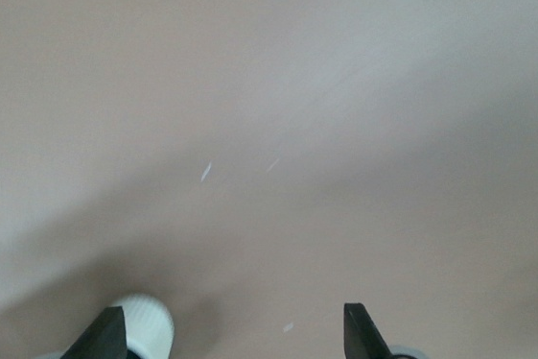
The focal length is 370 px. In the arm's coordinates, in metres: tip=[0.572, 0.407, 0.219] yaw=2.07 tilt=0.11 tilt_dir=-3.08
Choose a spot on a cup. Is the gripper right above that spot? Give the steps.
Cup: at (145, 330)
Going straight down, the gripper lands at: (238, 230)
Offset right in the picture ≈ -0.082 m
Offset up in the picture ≈ -0.076 m
Picture right, in the arm's axes = (cos(yaw), sin(yaw)) = (cos(2.07), sin(2.07)) = (-0.479, 0.878)
Picture up, in the arm's axes = (-sin(yaw), cos(yaw)) = (-0.878, -0.479)
Move = offset right * picture right + offset up * picture up = -0.082 * (-0.479, 0.878) + (-0.076) * (-0.878, -0.479) = (0.106, -0.036) m
Goal = tip + move = (0.572, 0.407) + (0.106, -0.036) = (0.678, 0.371) m
Length of the move = sqrt(0.106^2 + (-0.036)^2) = 0.112 m
Lined up (within 0.02 m)? 0.112 >= 0.02, so no
